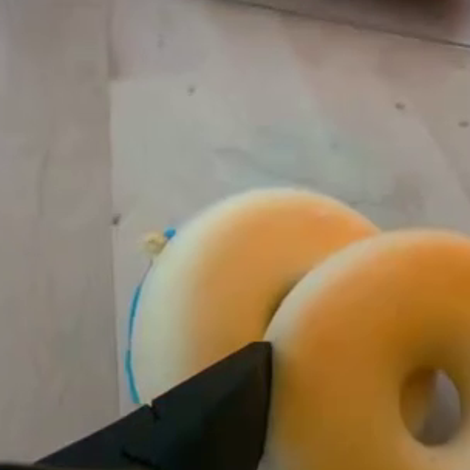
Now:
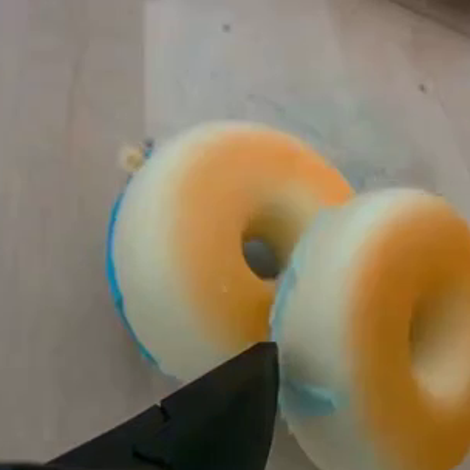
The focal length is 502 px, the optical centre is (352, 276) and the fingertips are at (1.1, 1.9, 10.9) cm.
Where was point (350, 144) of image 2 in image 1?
[327, 177]
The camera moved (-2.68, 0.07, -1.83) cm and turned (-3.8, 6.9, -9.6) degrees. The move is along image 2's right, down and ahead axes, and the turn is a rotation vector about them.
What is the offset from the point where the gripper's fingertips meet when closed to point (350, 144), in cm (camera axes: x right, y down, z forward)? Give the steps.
In image 1: (327, 177)
Lens distortion: small
Without the rotation = (327, 177) rotated by (3.8, -6.9, 9.6) degrees = (285, 133)
Shift in x = 285 - 350 = -65 px
Pixels from centre = 285 - 352 = -67 px
Depth = (focal length * move right - pixels from centre * move ahead) / shift = (502 * (-2.68) - (-67) * (-1.83)) / (-65) = (-1345.36 - 122.61) / (-65) = -1467.97 / (-65) = 22.6 cm
Right of the camera = (x - centre x) * depth / focal length = (350 - 352) * 22.6 / 502 = -0.1 cm
Down from the camera = (y - centre y) * depth / focal length = (144 - 276) * 22.6 / 502 = -5.9 cm
From the fingertips = (right, down, depth) - fingertips = (-0.1, -5.9, 22.6) - (1.1, 1.9, 10.9) = (-1.2, -7.8, 11.7) cm
Would the fingertips close on that exact spot? no
